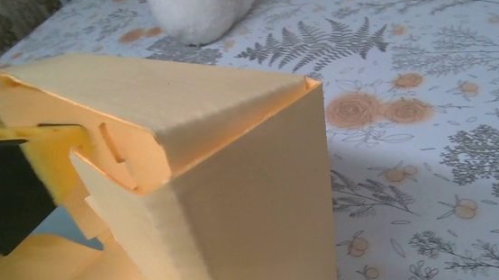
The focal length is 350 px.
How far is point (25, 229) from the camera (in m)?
0.167
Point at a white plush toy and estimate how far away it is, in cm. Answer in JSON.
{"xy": [195, 9], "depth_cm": 38.5}
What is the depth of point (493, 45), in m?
0.296
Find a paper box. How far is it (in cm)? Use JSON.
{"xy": [207, 177], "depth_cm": 6.7}
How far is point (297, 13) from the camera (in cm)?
42.1
